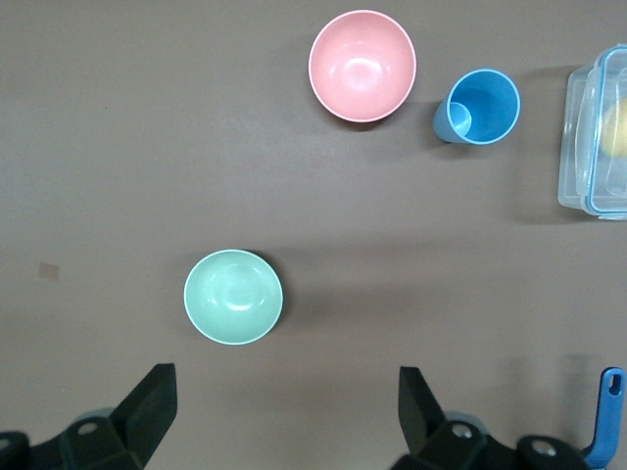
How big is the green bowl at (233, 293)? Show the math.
True size ≈ 13.7 cm
Opposite edges: (183, 297), (282, 297)
Size in pixels = 282 − 183 = 99 px
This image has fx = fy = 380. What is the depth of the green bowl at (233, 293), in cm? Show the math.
Distance = focal length × true size / size in pixels = 380 × 13.7 / 99 = 52.6 cm
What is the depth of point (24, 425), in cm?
60.7
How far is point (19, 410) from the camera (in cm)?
60.3
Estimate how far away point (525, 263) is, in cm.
55.7
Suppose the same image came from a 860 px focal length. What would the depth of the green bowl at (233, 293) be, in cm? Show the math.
Distance = focal length × true size / size in pixels = 860 × 13.7 / 99 = 119.0 cm
